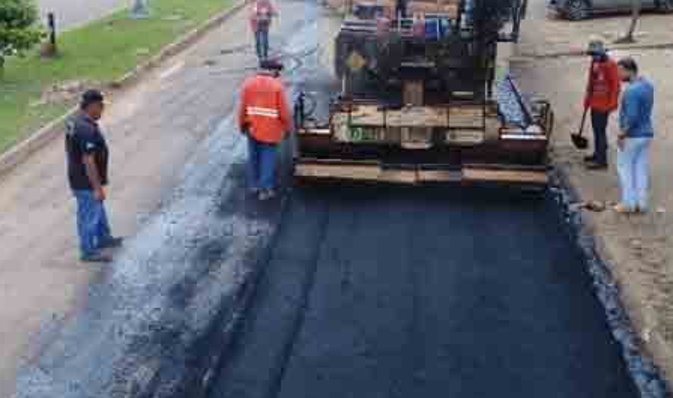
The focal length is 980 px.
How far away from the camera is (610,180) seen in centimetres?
1151

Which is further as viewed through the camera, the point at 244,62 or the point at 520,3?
the point at 244,62

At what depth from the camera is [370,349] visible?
718 cm

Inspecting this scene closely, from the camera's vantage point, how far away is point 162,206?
1059 centimetres

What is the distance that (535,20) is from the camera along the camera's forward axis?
2672 centimetres

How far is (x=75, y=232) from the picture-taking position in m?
9.85

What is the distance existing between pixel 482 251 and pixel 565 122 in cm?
595

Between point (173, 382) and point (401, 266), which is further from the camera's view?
point (401, 266)

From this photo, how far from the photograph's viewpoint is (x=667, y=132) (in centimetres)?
1365

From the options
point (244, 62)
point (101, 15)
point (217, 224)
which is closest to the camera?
point (217, 224)

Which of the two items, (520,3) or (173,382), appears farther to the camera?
(520,3)

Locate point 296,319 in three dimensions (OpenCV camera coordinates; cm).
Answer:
(-30, 93, 772)

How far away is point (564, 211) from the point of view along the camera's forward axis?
10.5m

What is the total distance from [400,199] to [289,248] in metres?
1.95

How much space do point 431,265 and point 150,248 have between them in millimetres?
2643

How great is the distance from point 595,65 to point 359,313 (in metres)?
5.23

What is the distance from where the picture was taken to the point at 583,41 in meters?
22.8

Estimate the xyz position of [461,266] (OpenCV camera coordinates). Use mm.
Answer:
(1124, 602, 8798)

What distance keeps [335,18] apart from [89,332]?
21.8 ft

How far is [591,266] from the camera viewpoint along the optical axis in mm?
8910

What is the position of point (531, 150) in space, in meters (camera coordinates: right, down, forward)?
(2.16, -0.53, 10.81)

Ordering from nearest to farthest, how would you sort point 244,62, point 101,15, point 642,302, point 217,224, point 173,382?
point 173,382 < point 642,302 < point 217,224 < point 244,62 < point 101,15

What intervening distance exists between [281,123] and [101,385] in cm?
436
